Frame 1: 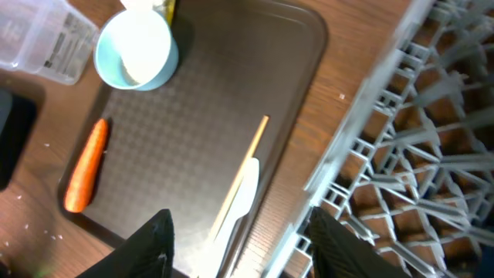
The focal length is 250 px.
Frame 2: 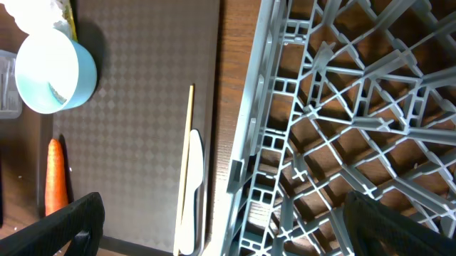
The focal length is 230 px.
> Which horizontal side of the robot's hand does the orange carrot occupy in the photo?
left
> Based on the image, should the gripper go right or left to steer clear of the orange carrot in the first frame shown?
right
